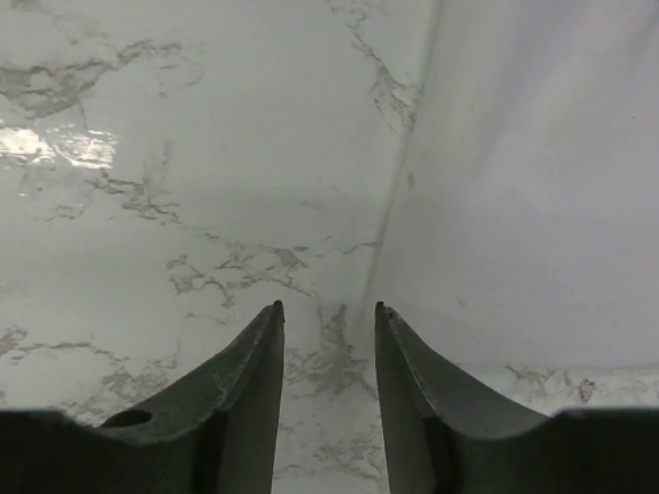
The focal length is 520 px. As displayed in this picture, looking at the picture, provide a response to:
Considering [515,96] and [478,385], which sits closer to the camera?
[478,385]

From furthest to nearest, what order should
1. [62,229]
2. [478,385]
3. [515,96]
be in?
[515,96], [62,229], [478,385]

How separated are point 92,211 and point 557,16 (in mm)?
152

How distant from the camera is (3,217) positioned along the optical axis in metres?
0.14

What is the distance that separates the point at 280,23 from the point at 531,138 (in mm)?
90

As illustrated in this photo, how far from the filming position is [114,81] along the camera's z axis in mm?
135

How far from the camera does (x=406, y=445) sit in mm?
86

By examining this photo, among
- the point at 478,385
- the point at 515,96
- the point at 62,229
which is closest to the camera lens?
the point at 478,385

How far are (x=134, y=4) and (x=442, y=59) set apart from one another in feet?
0.29

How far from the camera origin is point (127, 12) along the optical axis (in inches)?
5.17

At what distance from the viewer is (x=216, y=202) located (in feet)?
0.50

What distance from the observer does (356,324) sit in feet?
0.58

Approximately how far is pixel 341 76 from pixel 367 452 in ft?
0.45

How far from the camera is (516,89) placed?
0.17 m

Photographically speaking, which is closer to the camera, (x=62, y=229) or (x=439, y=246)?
(x=62, y=229)

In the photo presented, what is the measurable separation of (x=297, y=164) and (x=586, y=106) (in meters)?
0.10

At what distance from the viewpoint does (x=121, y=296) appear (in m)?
0.15

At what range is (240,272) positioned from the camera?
0.16 m

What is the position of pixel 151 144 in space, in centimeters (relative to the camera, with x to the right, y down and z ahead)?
(-4.9, -2.8, 14.3)

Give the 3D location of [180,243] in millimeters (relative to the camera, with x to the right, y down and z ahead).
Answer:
(-44, -1, 153)

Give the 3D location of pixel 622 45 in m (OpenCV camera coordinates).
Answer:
(0.096, -0.066, 0.168)

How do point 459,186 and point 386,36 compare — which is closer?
point 386,36

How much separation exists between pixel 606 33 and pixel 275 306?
0.14m
